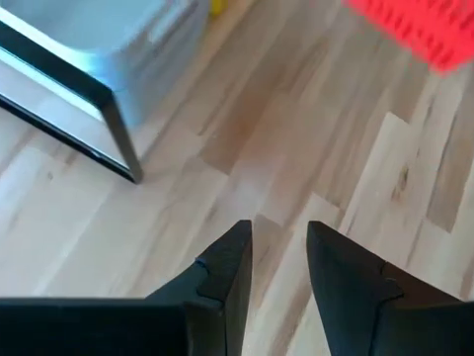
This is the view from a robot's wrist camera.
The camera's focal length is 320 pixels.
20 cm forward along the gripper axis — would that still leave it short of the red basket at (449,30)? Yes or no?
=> No
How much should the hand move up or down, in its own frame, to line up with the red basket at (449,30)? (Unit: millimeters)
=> 74 mm up
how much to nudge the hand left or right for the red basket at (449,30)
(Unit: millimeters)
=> 97 mm right
